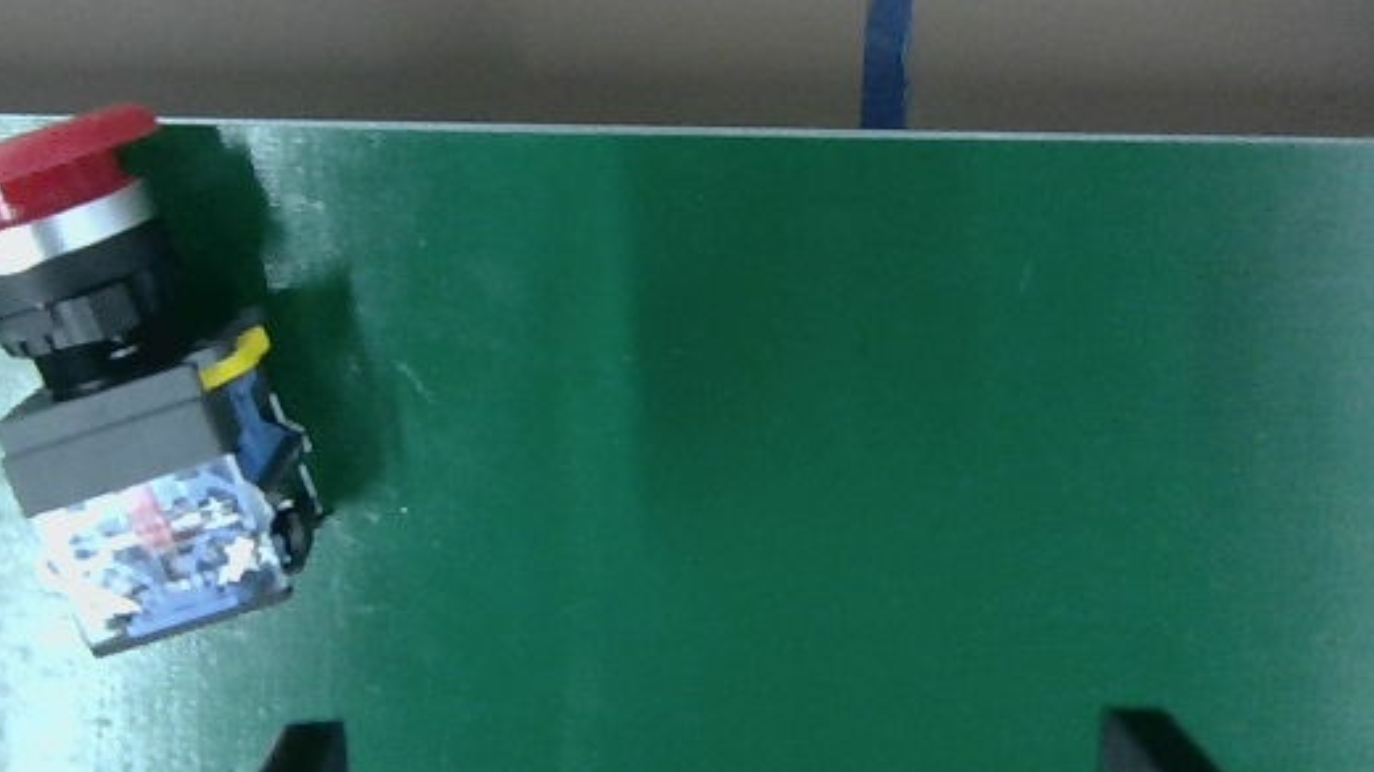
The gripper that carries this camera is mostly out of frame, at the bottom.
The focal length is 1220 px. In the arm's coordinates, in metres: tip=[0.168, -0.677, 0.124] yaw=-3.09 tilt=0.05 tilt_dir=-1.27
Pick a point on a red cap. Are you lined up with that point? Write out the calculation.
Red cap: pixel (33, 175)
Going straight down, the gripper lands at: (699, 625)
Offset right in the image ≈ -0.099 m
Offset up in the image ≈ 0.077 m
Image right, in the arm's axes = (cos(yaw), sin(yaw)) = (cos(-3.09), sin(-3.09)) = (-0.999, -0.052)
Image up, in the arm's axes = (-sin(yaw), cos(yaw)) = (0.052, -0.999)
Move = offset right × image right + offset up × image up = -0.099 × (-0.999, -0.052) + 0.077 × (0.052, -0.999) = (0.103, -0.072) m
Target = tip + move = (0.168, -0.677) + (0.103, -0.072) = (0.271, -0.749) m
Length of the move = √(0.103² + (-0.072)²) = 0.126 m
Lined up (within 0.02 m)? 0.126 ≥ 0.02, so no
